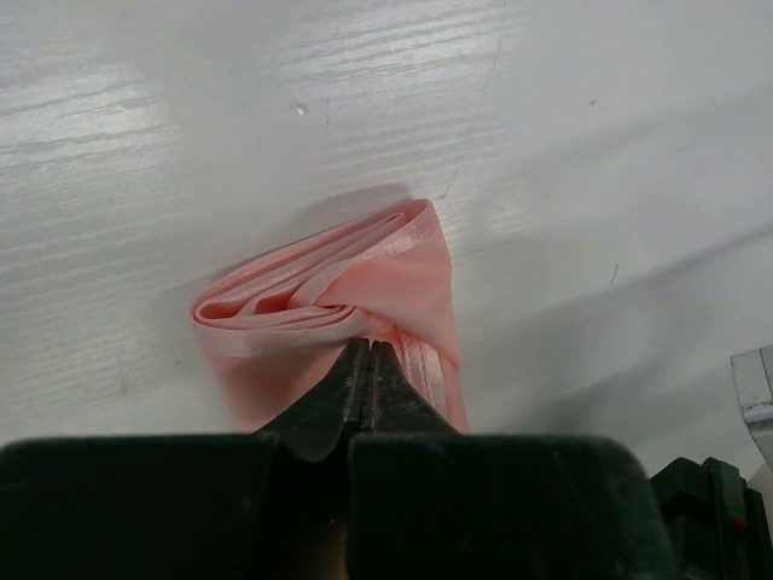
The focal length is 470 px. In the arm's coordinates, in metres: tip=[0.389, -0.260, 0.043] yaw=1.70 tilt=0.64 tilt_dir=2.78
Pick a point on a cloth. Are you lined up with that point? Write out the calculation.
Cloth: at (278, 320)
Where the gripper would land, going straight down: (360, 334)
Error right in the picture ≈ -0.027 m
Error up in the picture ≈ 0.008 m
Picture right, in the arm's axes = (cos(yaw), sin(yaw)) = (cos(1.70), sin(1.70)) = (-0.129, 0.992)
Picture up, in the arm's axes = (-sin(yaw), cos(yaw)) = (-0.992, -0.129)
Move = error right * picture right + error up * picture up = -0.027 * (-0.129, 0.992) + 0.008 * (-0.992, -0.129) = (-0.004, -0.028) m
Goal = tip + move = (0.389, -0.260) + (-0.004, -0.028) = (0.385, -0.288) m
Length of the move = sqrt((-0.004)^2 + (-0.028)^2) = 0.028 m
Lined up (within 0.02 m)? 0.028 >= 0.02, so no
